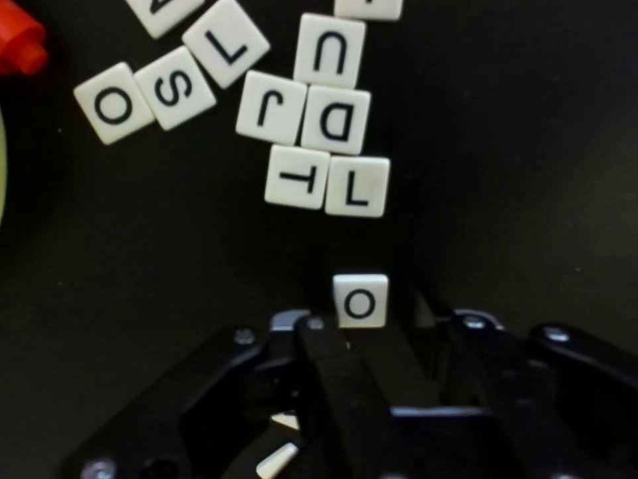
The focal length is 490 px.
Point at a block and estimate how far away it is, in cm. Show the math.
Pixel: (171, 78)
Edge pixels: (148, 103), (202, 73)
Span in pixels = sqrt((202 - 148)^2 + (103 - 73)^2) = 62 px
Physical span ≈ 1.9 cm
Depth = focal length * physical span / span in pixels = 490 * 1.9 / 62 = 15.0 cm
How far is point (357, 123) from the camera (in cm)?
15.1
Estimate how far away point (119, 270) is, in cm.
16.9
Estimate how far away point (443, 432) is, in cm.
9.1
